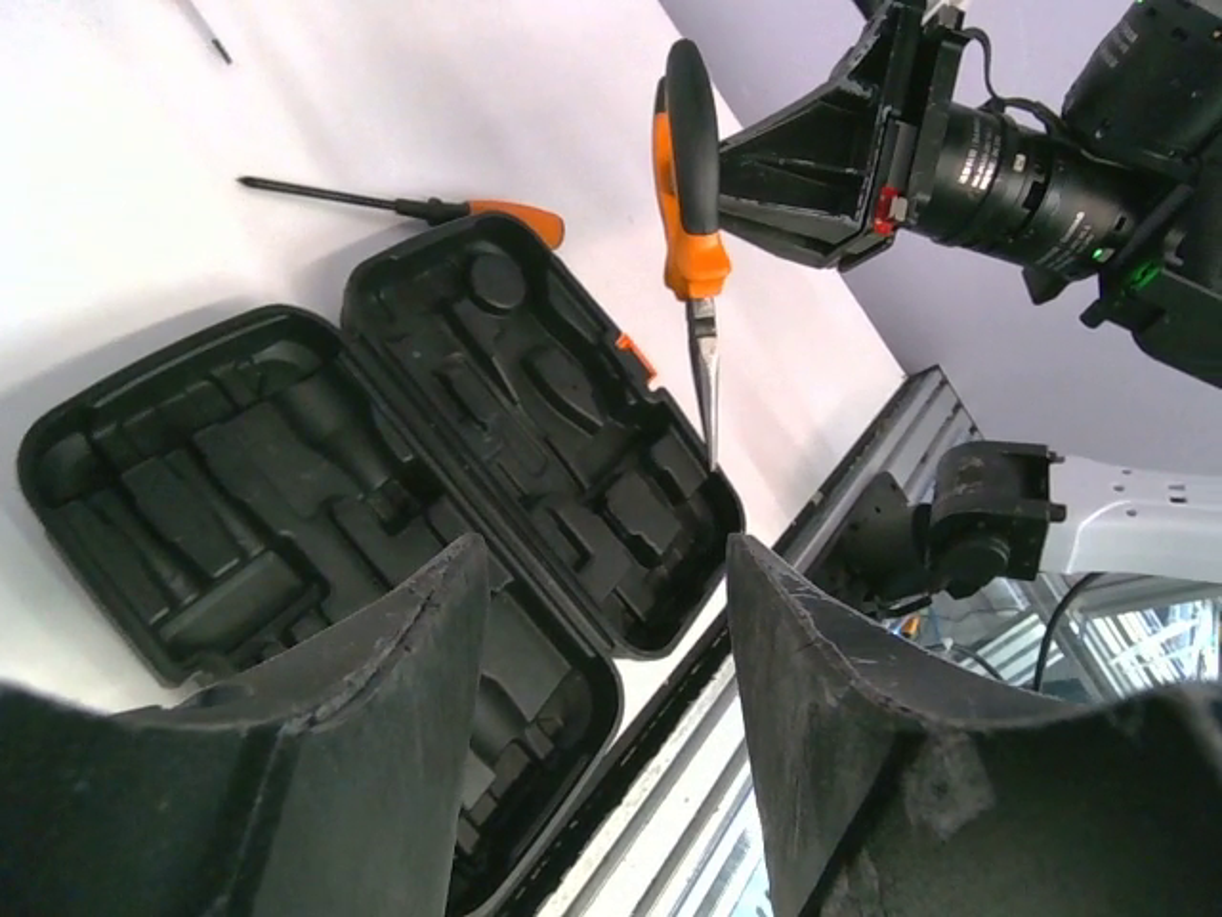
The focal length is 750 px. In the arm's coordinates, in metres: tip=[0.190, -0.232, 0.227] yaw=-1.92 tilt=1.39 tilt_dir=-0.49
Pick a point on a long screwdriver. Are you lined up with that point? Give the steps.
Long screwdriver: at (459, 205)
Where the gripper would land if lowered straight down: (299, 700)
Error right in the picture: about 0.036 m
Error up in the picture: about 0.286 m
Picture right, in the arm's axes = (cos(yaw), sin(yaw)) = (cos(-1.92), sin(-1.92)) = (-0.342, -0.940)
Picture up, in the arm's axes = (-sin(yaw), cos(yaw)) = (0.940, -0.342)
Move = error right * picture right + error up * picture up = 0.036 * (-0.342, -0.940) + 0.286 * (0.940, -0.342) = (0.257, -0.132) m
Target = tip + move = (0.190, -0.232) + (0.257, -0.132) = (0.447, -0.364) m
Length of the move = sqrt(0.257^2 + (-0.132)^2) = 0.289 m
Lined up (within 0.02 m)? 0.289 >= 0.02, so no
